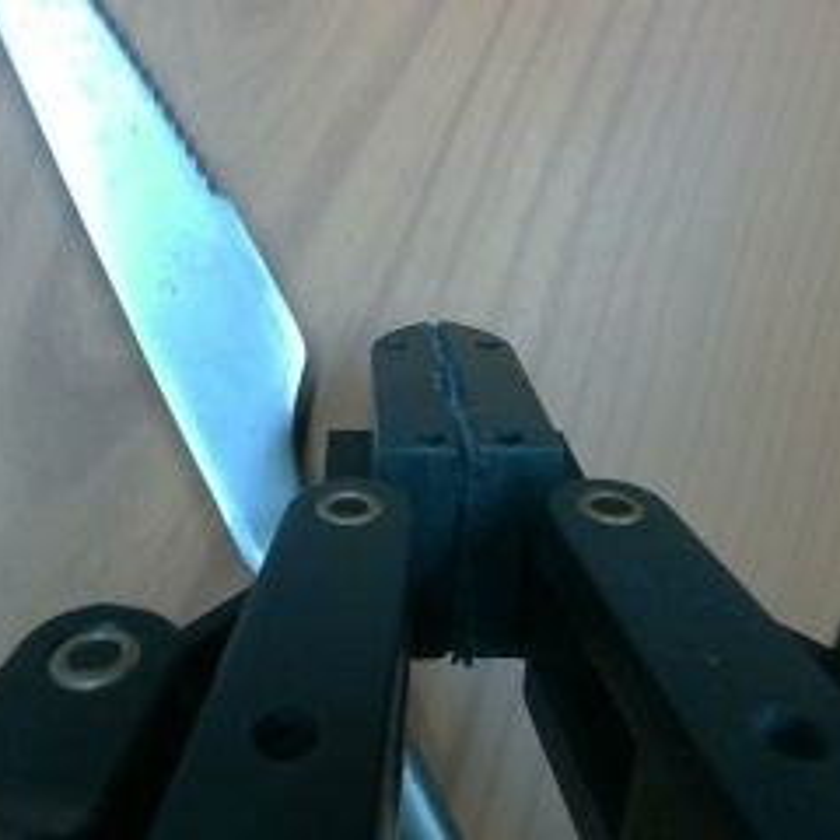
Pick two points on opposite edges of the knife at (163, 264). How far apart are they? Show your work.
Actual span ≈ 2.1 cm
Edges: (116, 288), (244, 224)
Span in pixels = sqrt((244 - 116)^2 + (288 - 224)^2) = 143 px
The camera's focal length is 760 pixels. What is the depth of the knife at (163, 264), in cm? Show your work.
Distance = focal length * actual span / span in pixels = 760 * 2.1 / 143 = 11.2 cm
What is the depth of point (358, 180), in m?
0.119
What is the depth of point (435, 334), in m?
0.111
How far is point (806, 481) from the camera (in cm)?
12.7
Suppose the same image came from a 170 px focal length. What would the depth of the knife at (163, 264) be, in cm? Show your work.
Distance = focal length * actual span / span in pixels = 170 * 2.1 / 143 = 2.5 cm
